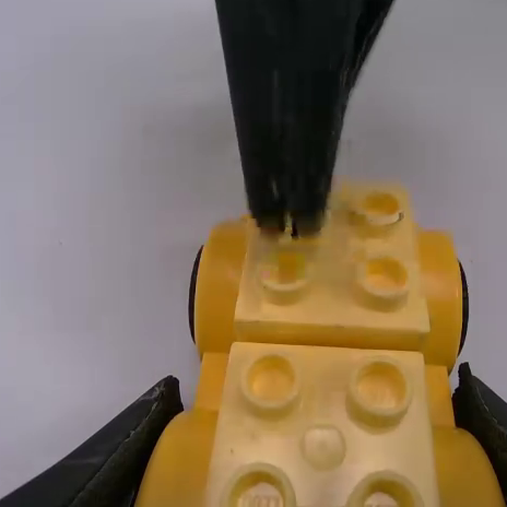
Current distance from fingertips to the loose-standing yellow block near <323, 427>, in cm? No need to be exact. Spell it out. Three centimetres.
